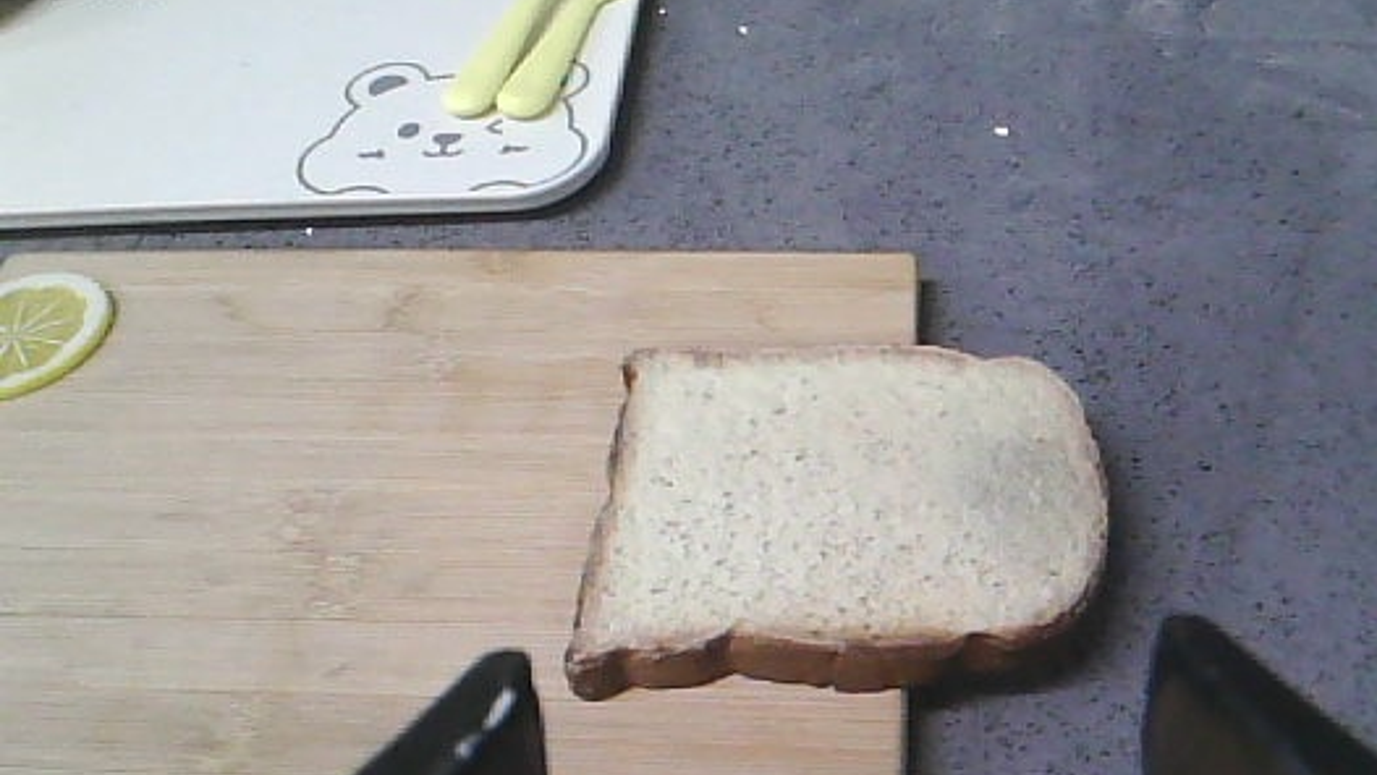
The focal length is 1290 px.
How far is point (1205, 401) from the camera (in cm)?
40.7
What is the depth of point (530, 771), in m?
0.104
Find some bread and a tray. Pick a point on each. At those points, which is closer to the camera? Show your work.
Bread: pixel (857, 519), depth ≈ 34.2 cm
Tray: pixel (252, 69), depth ≈ 56.3 cm
Compare the depths: 34.2 < 56.3
Answer: bread
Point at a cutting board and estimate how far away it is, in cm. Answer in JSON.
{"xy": [310, 488], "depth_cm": 38.0}
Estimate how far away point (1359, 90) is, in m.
0.517
